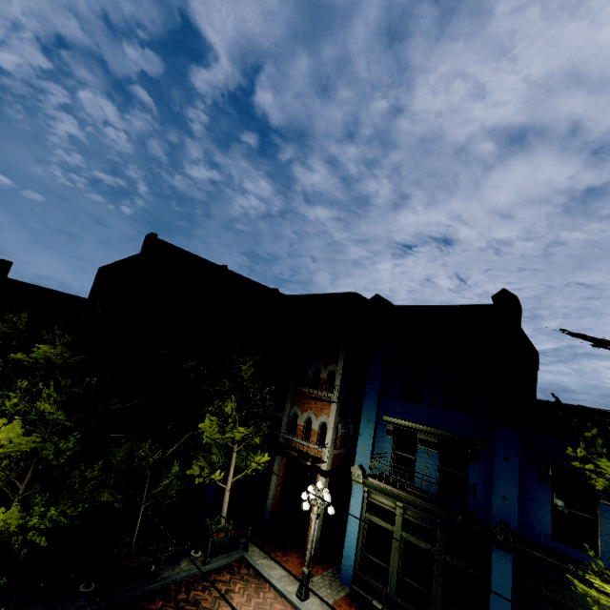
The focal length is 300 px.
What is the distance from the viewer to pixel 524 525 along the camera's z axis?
29.9 feet

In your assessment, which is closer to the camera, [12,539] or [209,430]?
[12,539]

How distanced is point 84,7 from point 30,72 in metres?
21.6

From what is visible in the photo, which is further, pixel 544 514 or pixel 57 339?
pixel 544 514

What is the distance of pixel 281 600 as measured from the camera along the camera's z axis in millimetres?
10414

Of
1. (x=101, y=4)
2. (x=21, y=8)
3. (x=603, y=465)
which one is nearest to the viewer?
(x=603, y=465)

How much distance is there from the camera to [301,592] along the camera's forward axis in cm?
1049

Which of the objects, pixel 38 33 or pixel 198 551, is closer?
pixel 198 551

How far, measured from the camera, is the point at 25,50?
7488 cm

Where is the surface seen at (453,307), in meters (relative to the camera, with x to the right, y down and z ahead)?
(5.69, 0.09, 11.70)

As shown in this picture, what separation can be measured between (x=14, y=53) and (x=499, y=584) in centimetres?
12175

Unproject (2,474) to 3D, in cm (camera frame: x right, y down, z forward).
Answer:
(-800, 447, 806)

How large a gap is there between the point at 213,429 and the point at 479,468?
9.51m

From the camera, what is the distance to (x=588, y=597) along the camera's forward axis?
6199 millimetres

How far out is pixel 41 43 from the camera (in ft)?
250

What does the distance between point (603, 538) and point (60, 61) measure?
4850 inches

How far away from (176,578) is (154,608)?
1224 mm

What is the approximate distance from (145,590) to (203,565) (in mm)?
2103

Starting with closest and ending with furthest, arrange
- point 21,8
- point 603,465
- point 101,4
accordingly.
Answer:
point 603,465
point 21,8
point 101,4

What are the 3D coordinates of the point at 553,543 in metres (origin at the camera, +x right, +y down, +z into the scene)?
(7.01, 6.74, 8.61)

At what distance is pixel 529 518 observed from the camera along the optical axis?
29.8 feet

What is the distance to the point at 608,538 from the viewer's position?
314 inches

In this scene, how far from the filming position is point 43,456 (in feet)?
27.2
